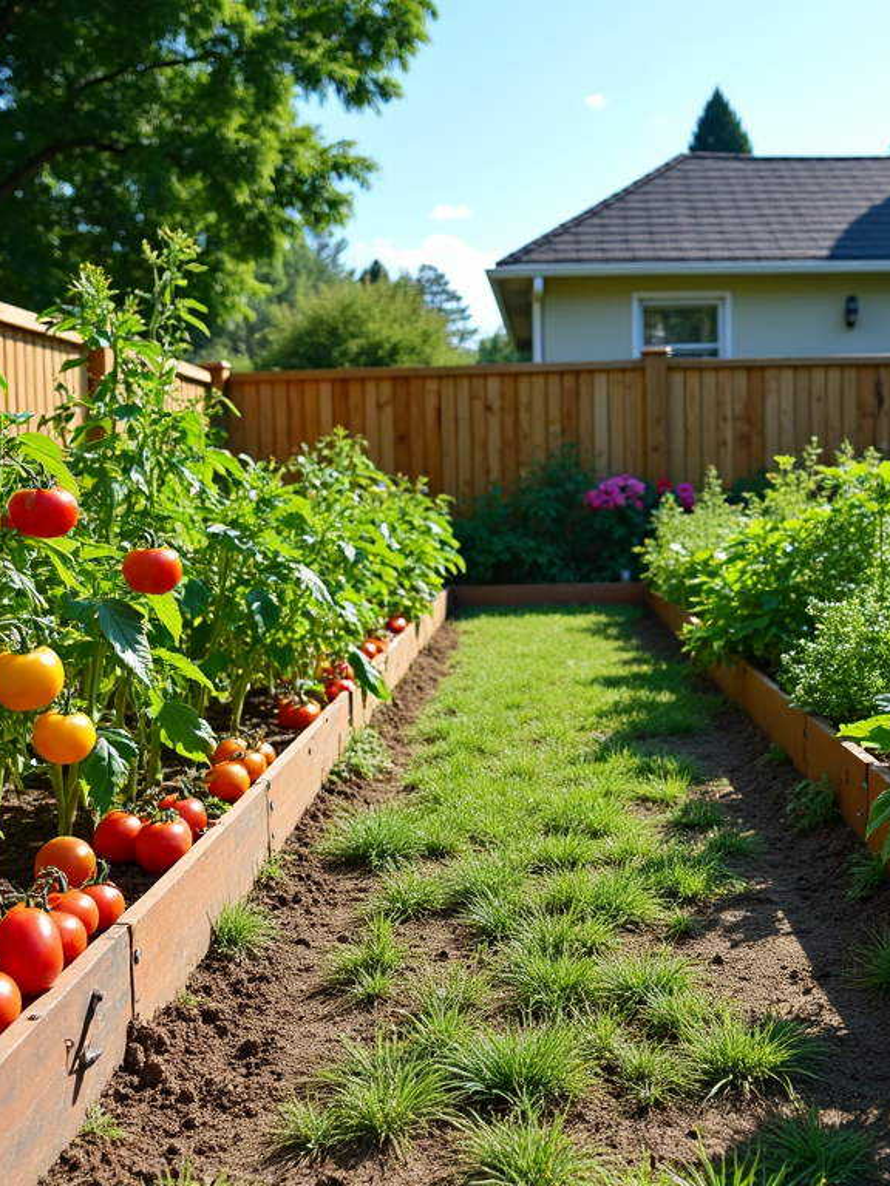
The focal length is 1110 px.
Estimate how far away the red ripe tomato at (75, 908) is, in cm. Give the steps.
Opposite edges: (51, 894), (98, 929)
Real size ≈ 11.0 cm
Size in the image = √((98 - 51)² + (929 - 894)²) = 59 px
Distance = focal length · real size / size in the image = 1110 · 11.0 / 59 = 206.9 cm
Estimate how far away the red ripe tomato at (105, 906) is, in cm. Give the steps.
Opposite edges: (84, 885), (103, 931)
Real size ≈ 9.9 cm
Size in the image = √((103 - 84)² + (931 - 885)²) = 50 px
Distance = focal length · real size / size in the image = 1110 · 9.9 / 50 = 219.8 cm
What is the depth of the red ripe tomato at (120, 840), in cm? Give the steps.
Opposite edges: (122, 811), (110, 863)
Real size ≈ 12.8 cm
Size in the image = √((122 - 110)² + (863 - 811)²) = 53 px
Distance = focal length · real size / size in the image = 1110 · 12.8 / 53 = 268.1 cm
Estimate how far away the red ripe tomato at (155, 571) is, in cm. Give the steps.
Opposite edges: (122, 571), (182, 571)
Real size ≈ 12.6 cm
Size in the image = 182 - 122 = 60 px
Distance = focal length · real size / size in the image = 1110 · 12.6 / 60 = 233.1 cm
